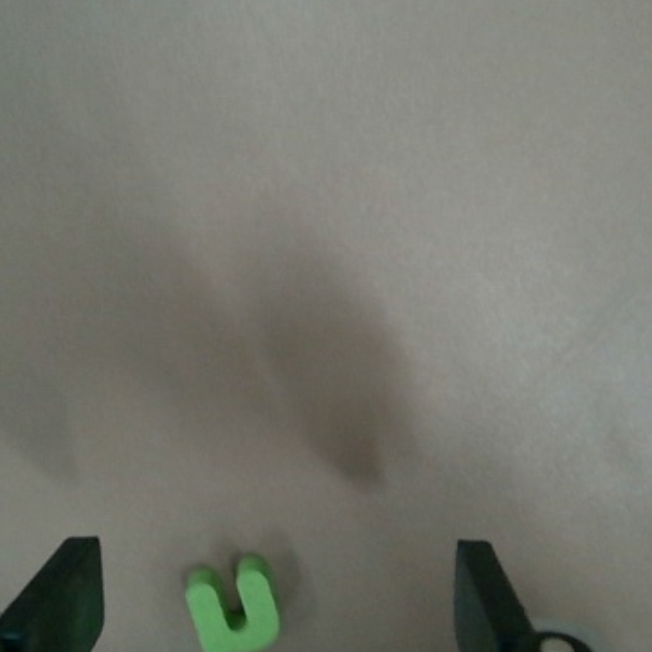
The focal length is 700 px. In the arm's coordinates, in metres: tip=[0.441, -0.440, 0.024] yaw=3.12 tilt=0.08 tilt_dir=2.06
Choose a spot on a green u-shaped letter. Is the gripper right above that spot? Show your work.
Green u-shaped letter: at (235, 607)
Where the gripper would land: (279, 530)
Gap right in the image ≈ -0.014 m
Gap up in the image ≈ -0.023 m
Image right, in the arm's axes = (cos(yaw), sin(yaw)) = (cos(3.12), sin(3.12)) = (-1.000, 0.022)
Image up, in the arm's axes = (-sin(yaw), cos(yaw)) = (-0.022, -1.000)
Move = gap right × image right + gap up × image up = -0.014 × (-1.000, 0.022) + (-0.023) × (-0.022, -1.000) = (0.015, 0.023) m
Target = tip + move = (0.441, -0.440) + (0.015, 0.023) = (0.456, -0.417) m
Length of the move = √(0.015² + 0.023²) = 0.027 m
Lined up (within 0.02 m)? 0.027 ≥ 0.02, so no
